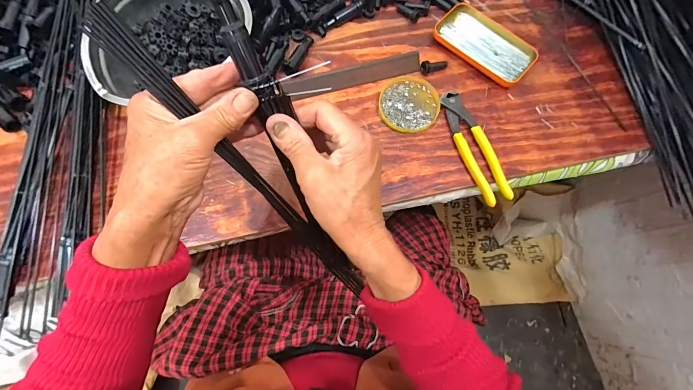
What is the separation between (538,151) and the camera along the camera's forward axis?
45.2cm

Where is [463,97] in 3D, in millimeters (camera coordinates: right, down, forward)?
(167, -140, 468)

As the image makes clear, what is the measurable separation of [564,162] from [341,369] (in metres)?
0.40

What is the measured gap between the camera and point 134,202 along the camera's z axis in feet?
0.72

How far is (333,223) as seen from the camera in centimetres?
24.2

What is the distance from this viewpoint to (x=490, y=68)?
481mm

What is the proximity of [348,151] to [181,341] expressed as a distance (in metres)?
0.42

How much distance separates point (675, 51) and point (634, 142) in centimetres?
13.0

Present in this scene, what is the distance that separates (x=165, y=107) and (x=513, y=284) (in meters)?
1.17

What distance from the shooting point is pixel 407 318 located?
259mm

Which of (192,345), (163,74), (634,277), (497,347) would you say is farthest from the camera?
(497,347)

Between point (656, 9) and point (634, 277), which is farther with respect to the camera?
point (634, 277)

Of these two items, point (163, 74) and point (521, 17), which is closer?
point (163, 74)

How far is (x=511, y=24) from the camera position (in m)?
0.51

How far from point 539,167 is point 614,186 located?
0.61 m

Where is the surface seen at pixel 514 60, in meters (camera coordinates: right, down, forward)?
(0.247, -0.197, 0.481)

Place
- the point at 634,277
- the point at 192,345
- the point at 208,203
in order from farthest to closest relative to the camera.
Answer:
the point at 634,277 > the point at 192,345 > the point at 208,203

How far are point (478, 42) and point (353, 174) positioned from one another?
379 mm

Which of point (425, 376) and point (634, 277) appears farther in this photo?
point (634, 277)

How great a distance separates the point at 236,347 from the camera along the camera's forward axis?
1.520 ft

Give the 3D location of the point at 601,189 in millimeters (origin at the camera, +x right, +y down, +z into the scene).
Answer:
(705, -14, 902)

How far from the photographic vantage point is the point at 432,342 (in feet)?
0.87

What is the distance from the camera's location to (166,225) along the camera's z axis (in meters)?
0.24
